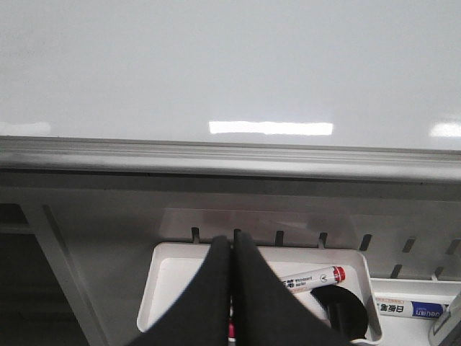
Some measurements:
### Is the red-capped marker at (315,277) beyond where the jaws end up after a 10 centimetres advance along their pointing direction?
Yep

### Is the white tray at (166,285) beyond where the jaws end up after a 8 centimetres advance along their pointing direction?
Yep

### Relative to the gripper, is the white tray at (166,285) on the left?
Yep

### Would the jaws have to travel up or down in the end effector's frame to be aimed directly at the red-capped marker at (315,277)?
Down

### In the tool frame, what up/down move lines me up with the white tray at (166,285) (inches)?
5.8 inches down

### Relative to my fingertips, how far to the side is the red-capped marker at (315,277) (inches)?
3.1 inches right

